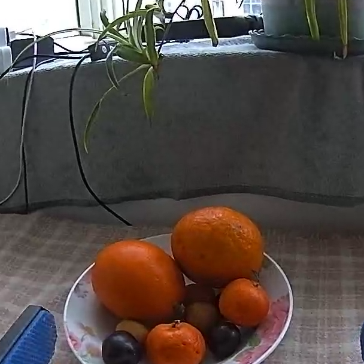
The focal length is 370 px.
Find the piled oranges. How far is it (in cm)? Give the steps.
Location: (138, 278)
Edge pixels: (138, 240), (138, 321)
Span in the image = 321 - 240 = 81 px
True span ≈ 6.3 cm
Depth = focal length * true span / span in the image = 370 * 6.3 / 81 = 28.8 cm
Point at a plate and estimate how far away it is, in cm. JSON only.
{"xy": [278, 317], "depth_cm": 26.0}
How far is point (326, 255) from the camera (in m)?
0.366
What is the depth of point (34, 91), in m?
0.409
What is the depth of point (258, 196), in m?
0.413
